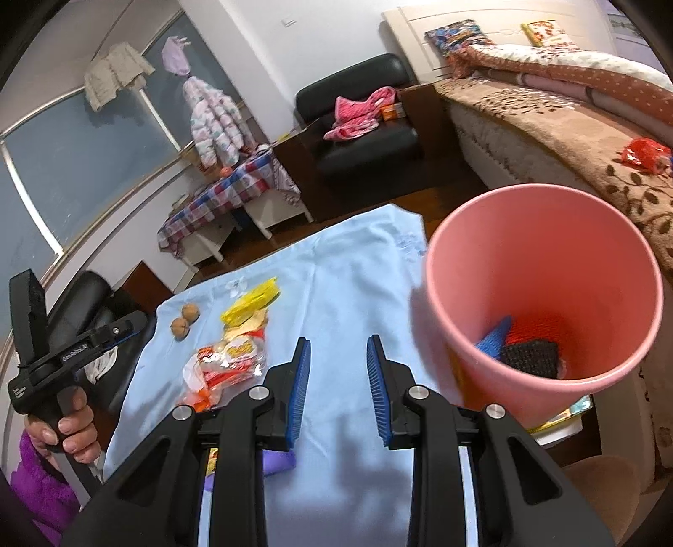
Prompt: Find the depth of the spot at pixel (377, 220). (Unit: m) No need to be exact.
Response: around 0.33 metres

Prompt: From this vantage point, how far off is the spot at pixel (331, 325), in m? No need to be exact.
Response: around 0.26 metres

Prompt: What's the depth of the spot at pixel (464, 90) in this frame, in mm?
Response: around 785 millimetres

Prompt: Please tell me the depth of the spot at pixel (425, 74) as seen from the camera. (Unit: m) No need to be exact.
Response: around 1.23 metres

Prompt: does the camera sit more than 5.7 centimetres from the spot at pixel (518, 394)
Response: yes

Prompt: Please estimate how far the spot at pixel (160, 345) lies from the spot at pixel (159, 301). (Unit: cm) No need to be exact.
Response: around 82 centimetres

